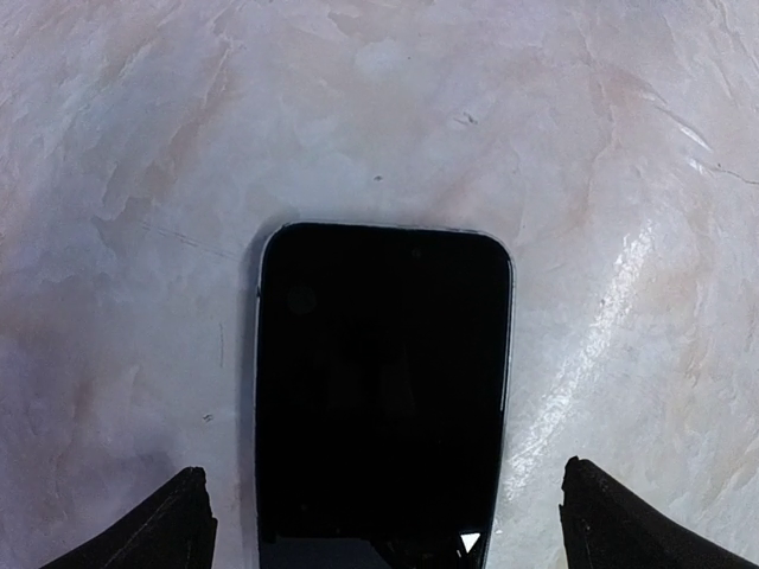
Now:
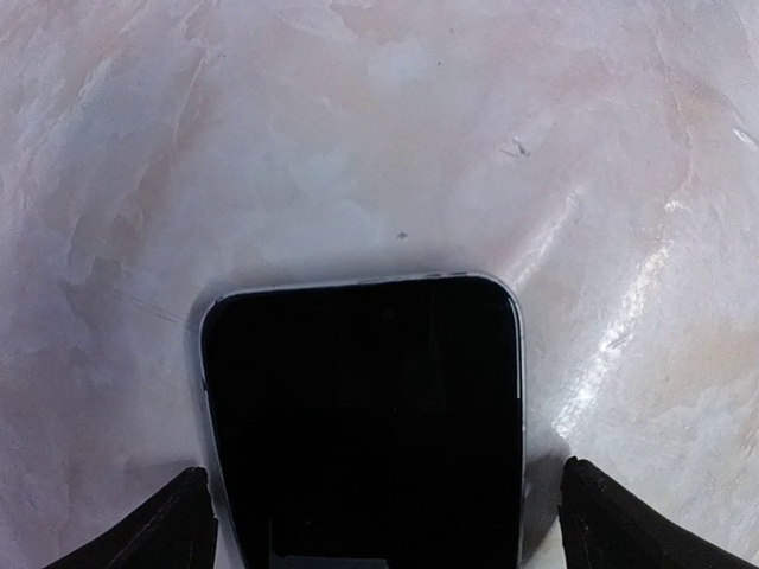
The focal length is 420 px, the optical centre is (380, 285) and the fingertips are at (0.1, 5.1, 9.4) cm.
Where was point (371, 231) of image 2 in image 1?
[354, 175]
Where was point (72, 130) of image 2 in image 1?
[114, 100]
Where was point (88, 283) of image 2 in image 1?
[120, 218]
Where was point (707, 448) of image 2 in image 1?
[651, 371]
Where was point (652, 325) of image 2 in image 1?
[586, 255]
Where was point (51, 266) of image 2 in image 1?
[86, 205]
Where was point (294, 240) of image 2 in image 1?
[295, 180]
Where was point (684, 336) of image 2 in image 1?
[617, 266]
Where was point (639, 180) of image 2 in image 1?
[568, 144]
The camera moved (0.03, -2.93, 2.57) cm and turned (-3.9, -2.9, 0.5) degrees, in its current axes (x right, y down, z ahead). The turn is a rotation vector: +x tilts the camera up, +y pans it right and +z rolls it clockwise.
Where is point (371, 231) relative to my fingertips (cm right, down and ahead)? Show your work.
Match in image 1: (354, 175)
Lens distortion: small
Without the rotation = (354, 175) rotated by (3.9, 2.9, -0.5) degrees = (374, 144)
Shift in y = 144 - 231 = -87 px
Pixels from centre = 144 - 285 = -141 px
Depth = (focal length * move down - pixels from centre * move ahead) / shift = (420 * (-2.93) - (-141) * 2.57) / (-87) = (-1230.6 - (-362.37)) / (-87) = -868.23 / (-87) = 10.0 cm
Right of the camera = (x - centre x) * depth / focal length = (371 - 380) * 10.0 / 420 = -0.2 cm
Down from the camera = (y - centre y) * depth / focal length = (231 - 285) * 10.0 / 420 = -1.3 cm
Offset = (right, down, depth) - fingertips = (-0.2, -1.3, 10.0) - (0.1, 5.1, 9.4) = (-0.3, -6.4, 0.6) cm
Between the fingers? no
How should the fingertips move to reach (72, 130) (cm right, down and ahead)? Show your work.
Match in image 1: (114, 100)
Lens distortion: too large to triangulate
Depth: about 9.8 cm
Right of the camera: about -9.4 cm
Down from the camera: about -4.7 cm
Offset = (right, down, depth) - fingertips = (-9.4, -4.7, 9.8) - (0.1, 5.1, 9.4) = (-9.5, -9.8, 0.4) cm
Between the fingers? no
